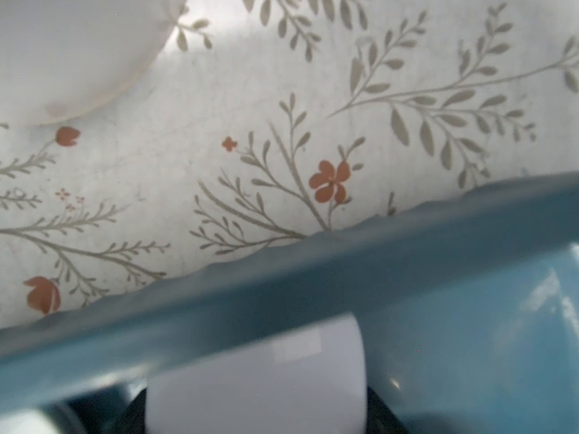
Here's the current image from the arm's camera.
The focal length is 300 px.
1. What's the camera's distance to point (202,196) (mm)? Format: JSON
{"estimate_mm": 91}
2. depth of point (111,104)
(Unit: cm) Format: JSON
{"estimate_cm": 8.4}
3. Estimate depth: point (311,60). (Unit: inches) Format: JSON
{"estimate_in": 3.6}
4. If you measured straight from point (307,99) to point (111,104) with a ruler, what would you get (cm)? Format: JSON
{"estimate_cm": 5.7}
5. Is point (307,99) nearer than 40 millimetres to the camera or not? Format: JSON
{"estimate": false}
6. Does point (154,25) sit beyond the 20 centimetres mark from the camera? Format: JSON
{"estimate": false}
